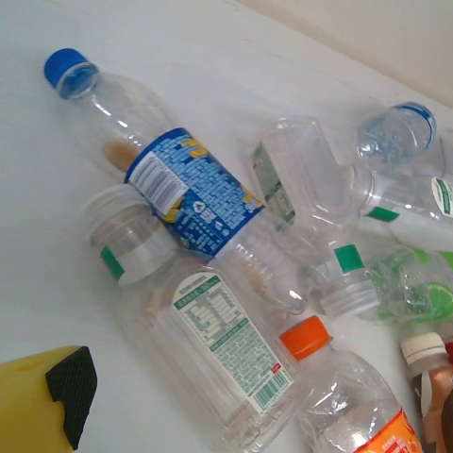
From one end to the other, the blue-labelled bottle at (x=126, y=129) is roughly 9.2 inches.
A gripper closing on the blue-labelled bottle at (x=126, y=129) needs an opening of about 2.0 inches.
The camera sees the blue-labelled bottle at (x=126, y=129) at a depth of 9.5 inches.
